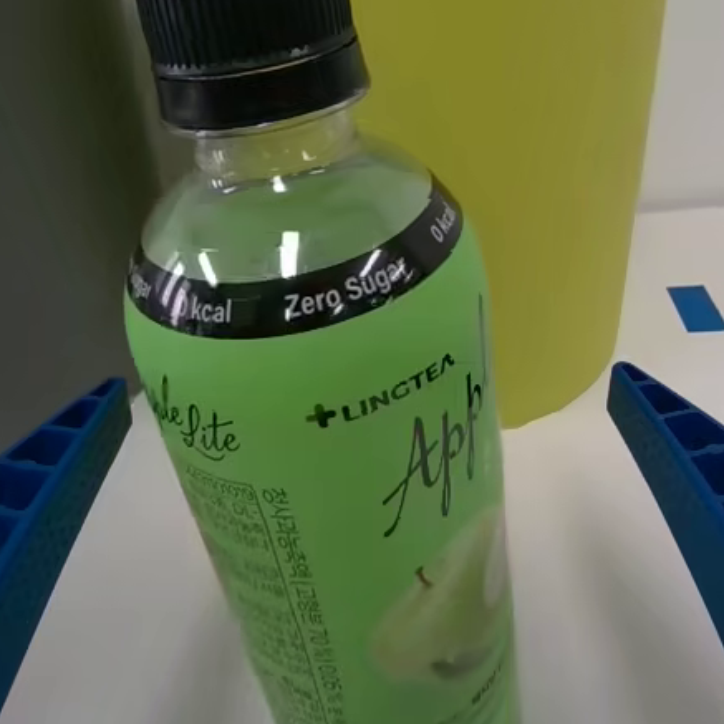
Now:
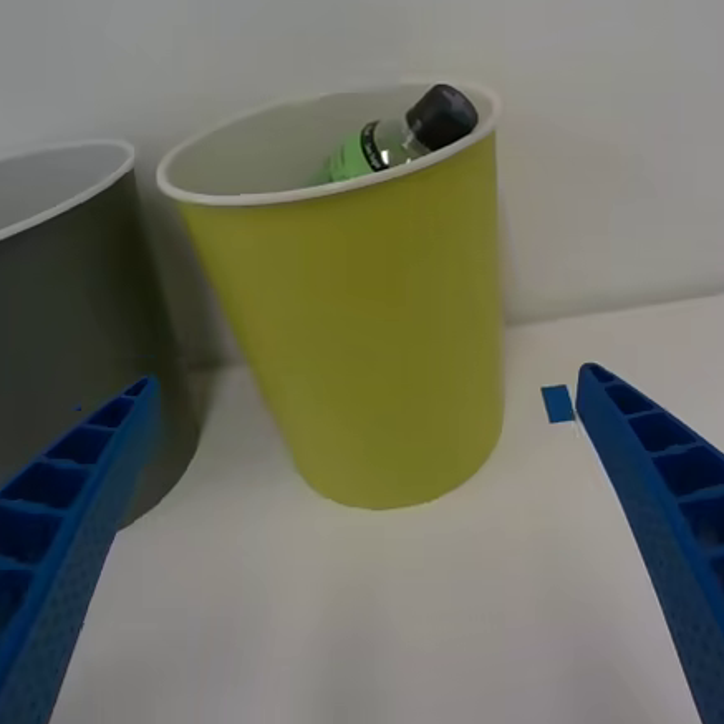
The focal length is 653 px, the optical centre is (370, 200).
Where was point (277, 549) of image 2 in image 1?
hidden
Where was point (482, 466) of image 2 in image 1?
[594, 381]
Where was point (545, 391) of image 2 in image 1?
[674, 292]
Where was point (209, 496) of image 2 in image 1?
hidden
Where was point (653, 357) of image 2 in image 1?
out of view
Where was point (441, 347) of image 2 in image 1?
[572, 175]
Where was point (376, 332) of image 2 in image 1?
[477, 130]
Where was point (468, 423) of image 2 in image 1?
[587, 312]
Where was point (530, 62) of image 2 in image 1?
out of view
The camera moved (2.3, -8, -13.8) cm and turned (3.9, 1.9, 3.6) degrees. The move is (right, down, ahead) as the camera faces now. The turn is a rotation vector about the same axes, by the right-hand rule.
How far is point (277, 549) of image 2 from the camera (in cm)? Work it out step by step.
In image 1: hidden, so can't triangulate
Estimated depth ≈ 39.6 cm
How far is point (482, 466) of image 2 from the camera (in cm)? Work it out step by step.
In image 1: (594, 381)
Lens distortion: small
With the camera's turn undone = (594, 381) rotated by (-3.9, -1.9, -3.6) degrees = (587, 413)
Parallax in x = 587 - 482 = 105 px
Pixels from centre = 587 - 370 = 217 px
Depth = (focal length · move right - pixels from centre · move ahead) / parallax = (653 · 2.3 - 217 · (-13.8)) / 105 = (1501.9 - (-2994.6)) / 105 = 4496.5 / 105 = 42.8 cm
